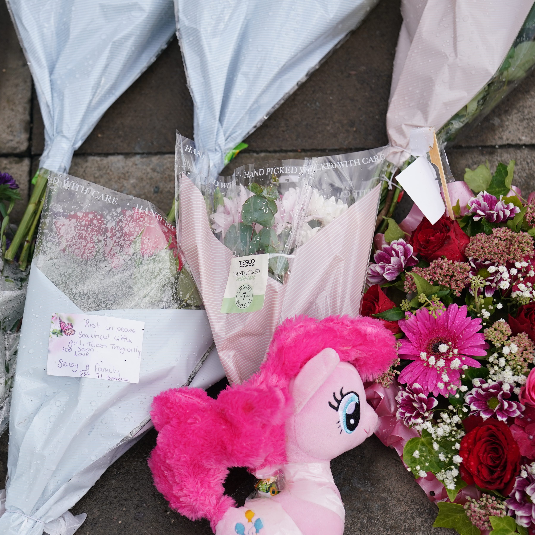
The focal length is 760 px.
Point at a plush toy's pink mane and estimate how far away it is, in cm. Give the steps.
Location: (250, 412)
Edge pixels: (156, 486), (369, 318)
Size in the image = √((369 - 156)² + (486 - 318)²) = 271 px
True size ≈ 29.7 cm
Depth = focal length · true size / size in the image = 760 · 29.7 / 271 = 83.3 cm
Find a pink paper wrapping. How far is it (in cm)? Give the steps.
Location: (302, 289)
Edge pixels: (202, 295), (368, 257)
Size in the image = √((368 - 202)² + (295 - 257)²) = 170 px
True size ≈ 19.9 cm
Depth = focal length · true size / size in the image = 760 · 19.9 / 170 = 89.0 cm
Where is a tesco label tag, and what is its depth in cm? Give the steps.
Location: (246, 284)
Edge pixels: (234, 311), (257, 255)
Size in the image = √((257 - 234)² + (311 - 255)²) = 61 px
True size ≈ 7.0 cm
Depth = focal length · true size / size in the image = 760 · 7.0 / 61 = 87.2 cm
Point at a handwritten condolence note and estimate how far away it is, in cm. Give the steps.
Location: (95, 347)
Edge pixels: (48, 343), (142, 351)
Size in the image = √((142 - 48)² + (351 - 343)²) = 94 px
True size ≈ 11.0 cm
Depth = focal length · true size / size in the image = 760 · 11.0 / 94 = 88.9 cm
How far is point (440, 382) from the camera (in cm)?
85.0
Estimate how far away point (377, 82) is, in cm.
111.4
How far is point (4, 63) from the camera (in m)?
1.145
